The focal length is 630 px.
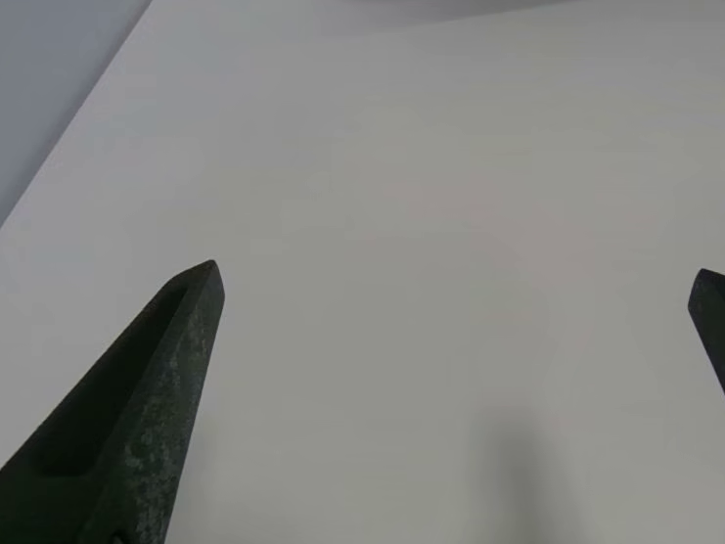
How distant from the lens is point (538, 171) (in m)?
0.278

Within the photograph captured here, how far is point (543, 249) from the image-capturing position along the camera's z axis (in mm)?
244

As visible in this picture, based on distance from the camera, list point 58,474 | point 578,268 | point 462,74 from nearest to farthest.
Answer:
point 58,474 < point 578,268 < point 462,74

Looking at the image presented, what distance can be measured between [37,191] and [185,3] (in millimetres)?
236

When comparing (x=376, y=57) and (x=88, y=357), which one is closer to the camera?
(x=88, y=357)

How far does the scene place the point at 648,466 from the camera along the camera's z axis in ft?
0.571

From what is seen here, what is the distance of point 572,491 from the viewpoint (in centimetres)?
17.4

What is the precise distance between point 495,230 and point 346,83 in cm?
16.0

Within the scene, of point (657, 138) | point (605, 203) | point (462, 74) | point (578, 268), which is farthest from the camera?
point (462, 74)

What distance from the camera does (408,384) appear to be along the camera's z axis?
215 millimetres

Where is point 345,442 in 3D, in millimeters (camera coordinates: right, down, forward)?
(-5, 56, 205)

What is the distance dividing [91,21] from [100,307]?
0.936 feet

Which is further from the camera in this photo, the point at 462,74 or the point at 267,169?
the point at 462,74

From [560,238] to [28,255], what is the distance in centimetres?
25.6

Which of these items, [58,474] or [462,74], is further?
[462,74]

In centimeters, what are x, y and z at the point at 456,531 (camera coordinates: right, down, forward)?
(2.7, 7.4, 17.5)

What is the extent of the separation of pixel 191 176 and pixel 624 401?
24.6 cm

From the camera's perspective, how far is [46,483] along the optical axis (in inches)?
2.89

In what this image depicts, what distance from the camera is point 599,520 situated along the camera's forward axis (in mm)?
167

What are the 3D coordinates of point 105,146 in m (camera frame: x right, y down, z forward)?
(-0.150, -0.074, 0.386)

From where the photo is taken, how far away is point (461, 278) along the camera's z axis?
0.244m

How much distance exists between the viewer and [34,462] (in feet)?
0.252

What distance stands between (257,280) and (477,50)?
19.7 cm
